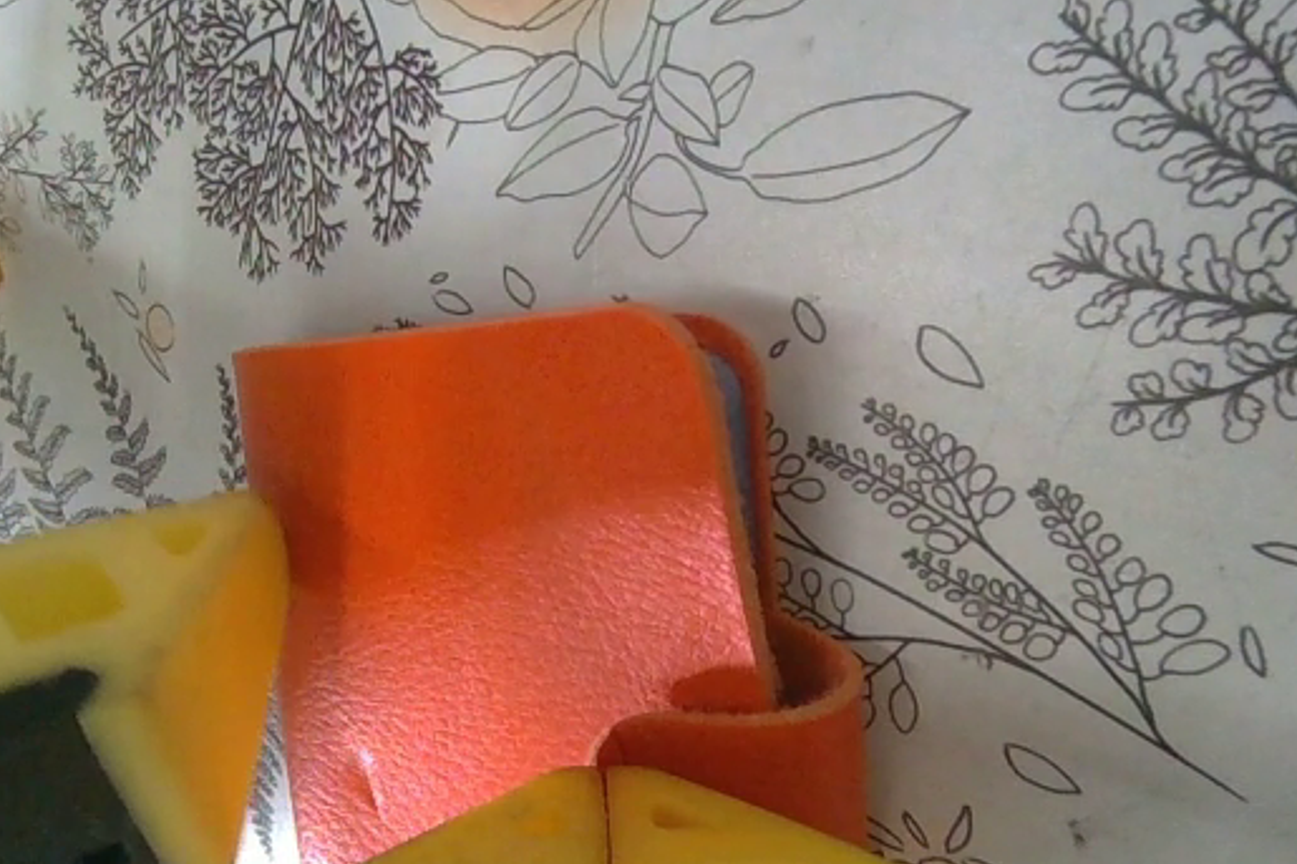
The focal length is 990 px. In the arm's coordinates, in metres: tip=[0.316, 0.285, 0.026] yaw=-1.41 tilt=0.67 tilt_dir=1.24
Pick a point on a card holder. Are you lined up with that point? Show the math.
Card holder: pixel (502, 557)
Going straight down, the gripper lands at: (693, 753)
Error right in the picture: about -0.016 m
Error up in the picture: about 0.023 m
Picture right, in the arm's axes = (cos(yaw), sin(yaw)) = (cos(-1.41), sin(-1.41)) = (0.160, -0.987)
Picture up, in the arm's axes = (-sin(yaw), cos(yaw)) = (0.987, 0.160)
Move = error right * picture right + error up * picture up = -0.016 * (0.160, -0.987) + 0.023 * (0.987, 0.160) = (0.020, 0.019) m
New position = tip + move = (0.316, 0.285) + (0.020, 0.019) = (0.336, 0.304) m
Length of the move = sqrt(0.020^2 + 0.019^2) = 0.028 m
Lined up (within 0.02 m)? 0.028 >= 0.02, so no
